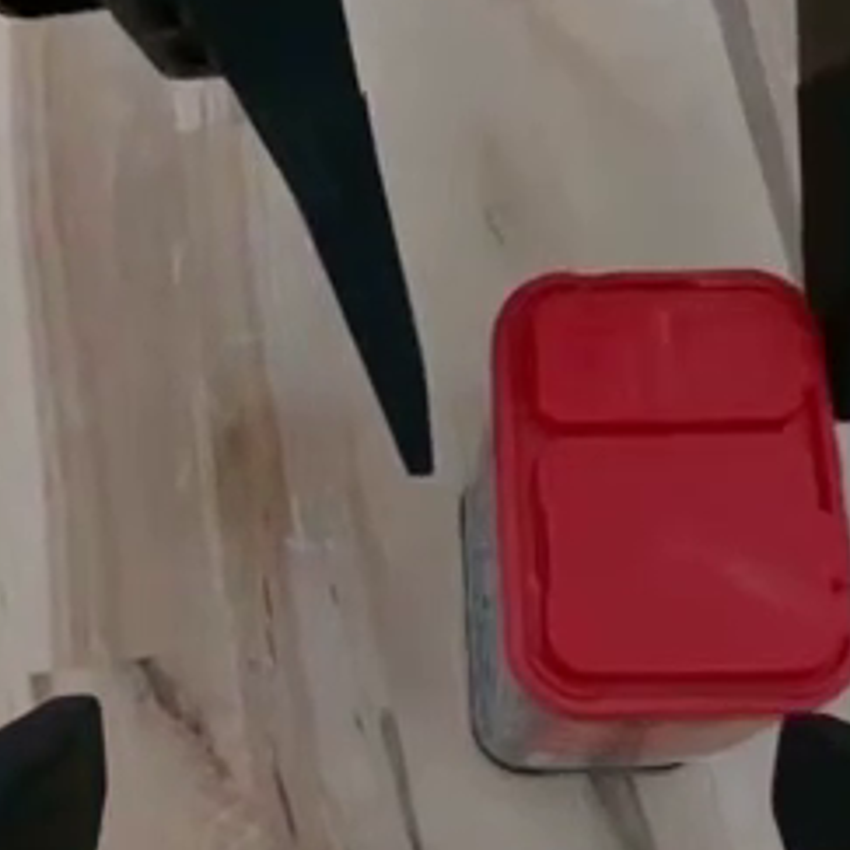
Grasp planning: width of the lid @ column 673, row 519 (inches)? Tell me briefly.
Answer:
A grasp on the lid @ column 673, row 519 requires a jaw opening of about 2 inches.
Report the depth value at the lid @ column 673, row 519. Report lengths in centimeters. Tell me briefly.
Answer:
The lid @ column 673, row 519 has a depth from the camera of 15 centimeters.
